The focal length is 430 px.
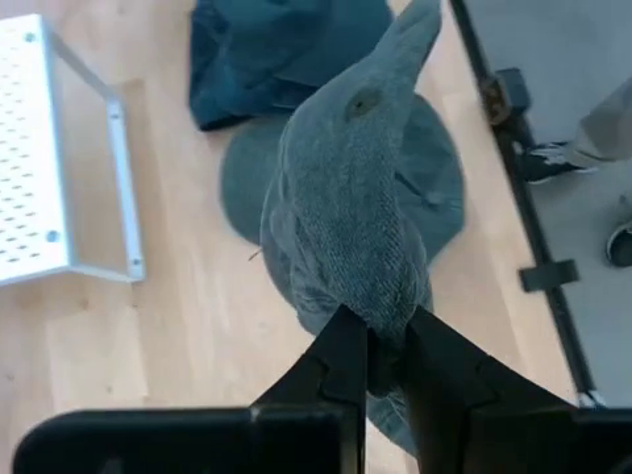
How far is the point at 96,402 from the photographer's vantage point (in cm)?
43.6

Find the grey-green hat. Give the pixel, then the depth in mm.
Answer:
[370, 306], 92 mm

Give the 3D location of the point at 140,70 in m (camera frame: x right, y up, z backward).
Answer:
(-0.204, 0.194, -0.509)

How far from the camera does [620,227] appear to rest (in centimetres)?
121.9

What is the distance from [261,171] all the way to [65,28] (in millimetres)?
324

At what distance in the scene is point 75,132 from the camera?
1.633 feet

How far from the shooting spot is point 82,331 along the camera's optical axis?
45.1 cm

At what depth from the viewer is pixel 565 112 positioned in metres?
1.35

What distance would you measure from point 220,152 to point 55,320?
0.25 m

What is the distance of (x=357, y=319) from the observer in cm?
9.3

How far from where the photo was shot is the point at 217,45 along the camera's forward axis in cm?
45.7

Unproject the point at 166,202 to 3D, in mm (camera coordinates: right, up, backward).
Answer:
(-162, 38, -476)

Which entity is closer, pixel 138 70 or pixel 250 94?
pixel 250 94

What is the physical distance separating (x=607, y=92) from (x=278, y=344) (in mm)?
1487

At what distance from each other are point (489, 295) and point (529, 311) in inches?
1.76

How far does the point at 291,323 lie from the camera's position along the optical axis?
0.44 meters
